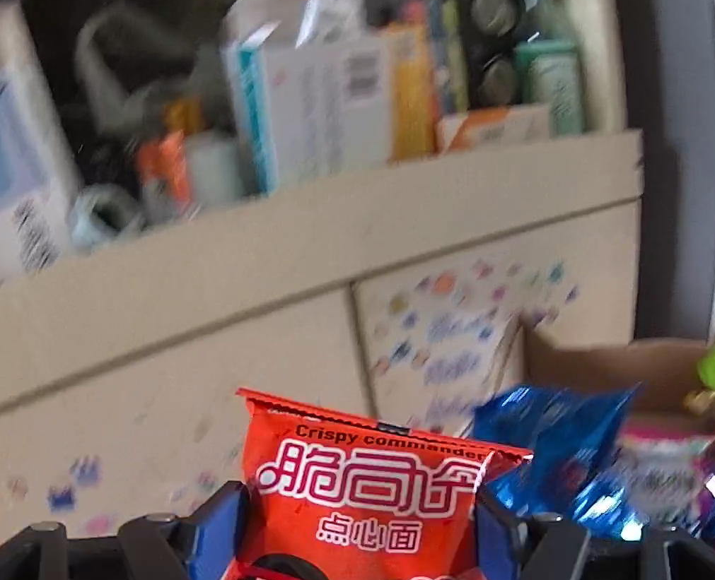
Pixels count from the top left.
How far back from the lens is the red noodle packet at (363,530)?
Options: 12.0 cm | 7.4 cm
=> 12.0 cm
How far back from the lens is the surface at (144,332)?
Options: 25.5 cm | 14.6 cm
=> 25.5 cm
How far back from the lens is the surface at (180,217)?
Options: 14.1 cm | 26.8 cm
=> 26.8 cm
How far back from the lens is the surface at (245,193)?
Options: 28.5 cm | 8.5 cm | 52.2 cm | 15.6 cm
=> 28.5 cm
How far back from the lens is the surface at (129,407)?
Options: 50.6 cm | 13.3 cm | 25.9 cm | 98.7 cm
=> 25.9 cm
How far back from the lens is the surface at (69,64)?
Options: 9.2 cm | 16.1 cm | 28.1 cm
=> 28.1 cm
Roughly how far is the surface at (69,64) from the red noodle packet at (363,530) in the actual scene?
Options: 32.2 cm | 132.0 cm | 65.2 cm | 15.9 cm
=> 32.2 cm
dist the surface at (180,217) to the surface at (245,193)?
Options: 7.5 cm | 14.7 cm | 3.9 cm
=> 3.9 cm
